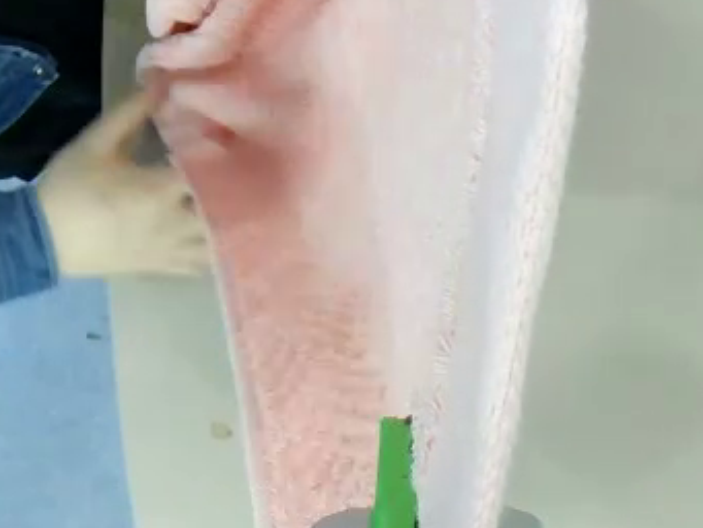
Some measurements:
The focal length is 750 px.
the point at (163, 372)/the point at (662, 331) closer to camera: the point at (662, 331)
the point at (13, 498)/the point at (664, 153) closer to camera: the point at (664, 153)
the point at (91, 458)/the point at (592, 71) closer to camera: the point at (592, 71)
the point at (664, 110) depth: 44.4 centimetres
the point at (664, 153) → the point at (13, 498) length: 211.4 centimetres
